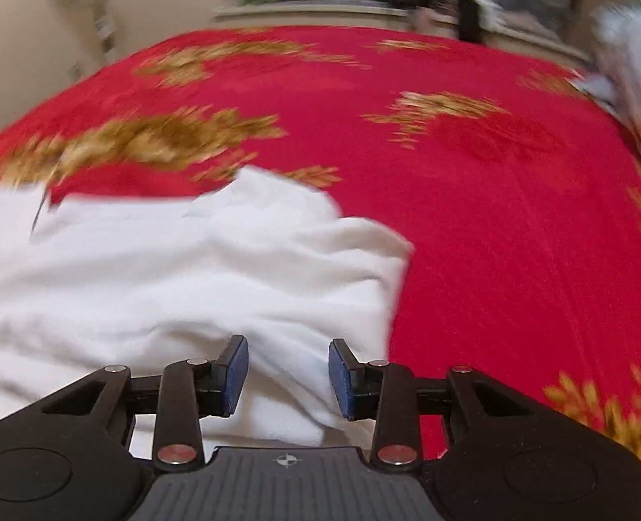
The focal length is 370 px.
What's the distance to pixel (x=286, y=3) from the camera position? -> 161.2 cm
What's the distance to pixel (x=23, y=319) from the camera position? -> 18.8 cm
What's the distance to pixel (x=269, y=301) from the camera position? -> 16.5 cm
What's the distance to pixel (x=459, y=347) from the camera position? -> 22.1 cm
What's the distance to pixel (x=212, y=6) from the camera position? -> 151.6 cm
What's the distance to pixel (x=462, y=155) from the camera position? -> 42.6 cm
please estimate depth for pixel (x=504, y=147) -> 46.0 cm
Determine the distance from pixel (x=286, y=3) to pixel (x=504, y=147). -> 169.7 cm
